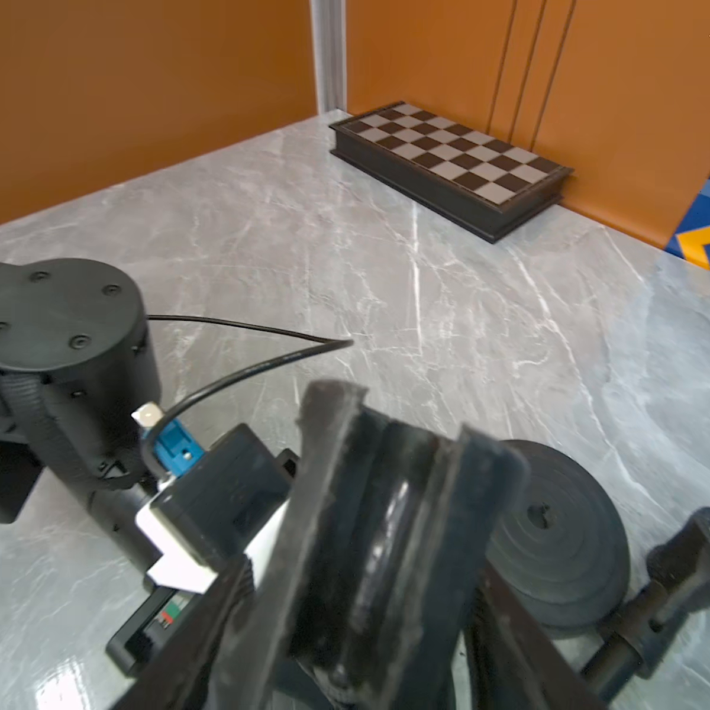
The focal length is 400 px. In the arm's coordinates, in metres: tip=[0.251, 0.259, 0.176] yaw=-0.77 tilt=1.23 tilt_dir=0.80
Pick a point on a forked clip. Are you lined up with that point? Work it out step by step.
Forked clip: pixel (707, 554)
Where the gripper would land if lowered straight down: (362, 676)
Error right in the picture ≈ 0.180 m
Error up in the picture ≈ 0.044 m
Picture right, in the arm's axes = (cos(yaw), sin(yaw)) = (cos(-0.77), sin(-0.77)) = (0.718, -0.696)
Picture up, in the arm's axes = (-sin(yaw), cos(yaw)) = (0.696, 0.718)
Move = error right × picture right + error up × picture up = 0.180 × (0.718, -0.696) + 0.044 × (0.696, 0.718) = (0.160, -0.094) m
Target = tip + move = (0.251, 0.259) + (0.160, -0.094) = (0.411, 0.165) m
Length of the move = √(0.160² + (-0.094)²) = 0.186 m
Lined up (within 0.02 m)? 0.186 ≥ 0.02, so no
